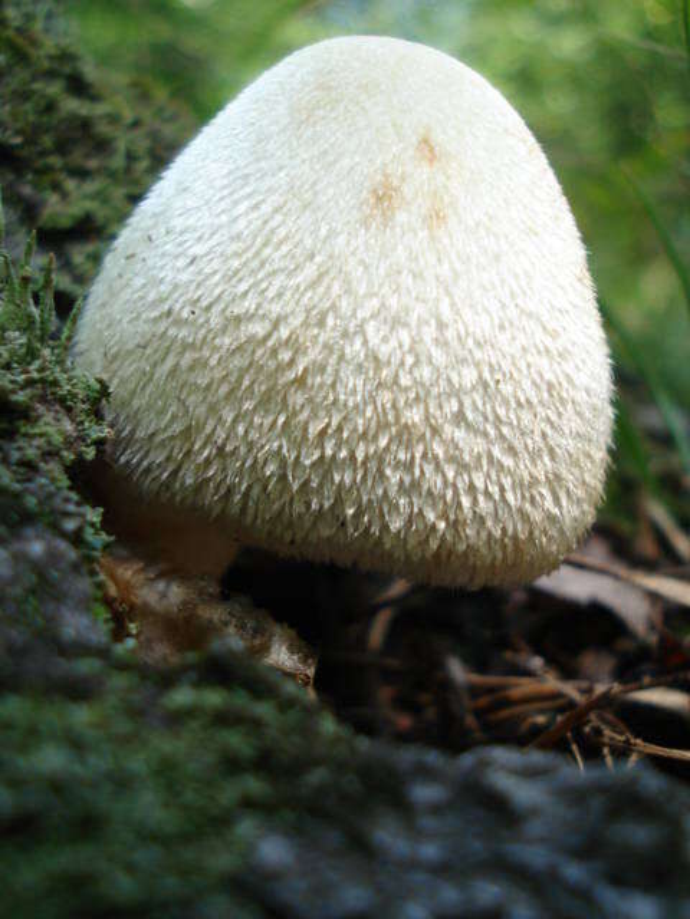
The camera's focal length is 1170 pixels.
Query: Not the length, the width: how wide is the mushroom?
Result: 2.9 inches
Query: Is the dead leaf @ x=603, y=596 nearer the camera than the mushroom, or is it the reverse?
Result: The mushroom
